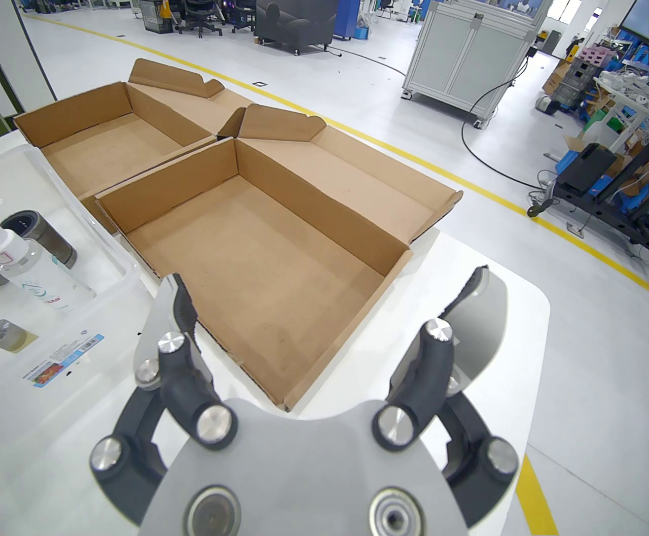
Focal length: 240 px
Depth estimate for the spot at pixel [511, 227], please. (in cm)
Answer: about 144.8 centimeters
Who's closer to the camera, the spot at pixel [93, 388] or the spot at pixel [292, 450]?
Answer: the spot at pixel [292, 450]
Which is farther from the spot the photo was taken from, the spot at pixel [554, 81] or the spot at pixel [160, 80]?
Answer: the spot at pixel [554, 81]
Tell me which of the spot at pixel [129, 276] and the spot at pixel [308, 131] is more distant from the lens.
Answer: the spot at pixel [308, 131]
what is distance between the spot at pixel [292, 450] and the spot at pixel [308, 131]
(in cm)
Answer: about 56.2 centimeters
Any idea how far the spot at pixel [511, 227] is from the spot at pixel [554, 81], in cm?
Answer: about 364.5 centimeters
